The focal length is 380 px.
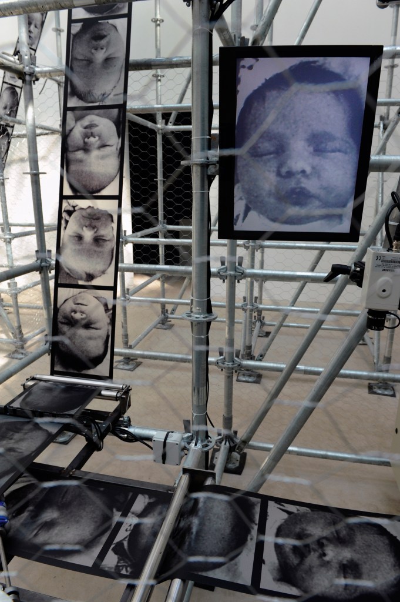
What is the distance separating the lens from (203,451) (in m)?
0.97

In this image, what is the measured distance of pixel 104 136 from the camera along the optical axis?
1210 millimetres

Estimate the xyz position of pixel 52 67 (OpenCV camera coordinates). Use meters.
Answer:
(-0.48, -0.76, 1.25)

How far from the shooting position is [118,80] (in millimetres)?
1190

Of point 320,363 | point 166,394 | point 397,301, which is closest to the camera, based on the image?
point 397,301

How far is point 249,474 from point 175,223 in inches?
122

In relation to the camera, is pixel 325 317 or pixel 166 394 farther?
pixel 166 394

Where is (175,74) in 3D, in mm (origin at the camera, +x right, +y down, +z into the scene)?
(-196, -1843, 3119)

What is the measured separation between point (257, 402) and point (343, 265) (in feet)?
4.25

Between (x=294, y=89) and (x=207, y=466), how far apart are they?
946 millimetres

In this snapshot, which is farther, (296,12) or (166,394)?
(296,12)

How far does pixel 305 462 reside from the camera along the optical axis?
1.54 meters

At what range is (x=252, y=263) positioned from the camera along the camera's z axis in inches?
87.0

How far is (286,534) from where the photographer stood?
2.42ft

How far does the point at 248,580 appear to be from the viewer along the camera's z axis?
2.15ft

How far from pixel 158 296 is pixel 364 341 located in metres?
1.86

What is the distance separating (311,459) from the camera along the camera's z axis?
1.56 meters

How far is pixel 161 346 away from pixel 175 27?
228cm

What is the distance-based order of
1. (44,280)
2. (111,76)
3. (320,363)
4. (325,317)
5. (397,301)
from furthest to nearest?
(320,363)
(44,280)
(111,76)
(325,317)
(397,301)

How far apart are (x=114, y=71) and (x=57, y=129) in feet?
5.78

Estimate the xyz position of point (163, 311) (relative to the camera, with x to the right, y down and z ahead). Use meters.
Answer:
(-0.29, 0.08, 3.02)

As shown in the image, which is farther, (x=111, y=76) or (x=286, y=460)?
(x=286, y=460)

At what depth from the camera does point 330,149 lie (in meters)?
0.80
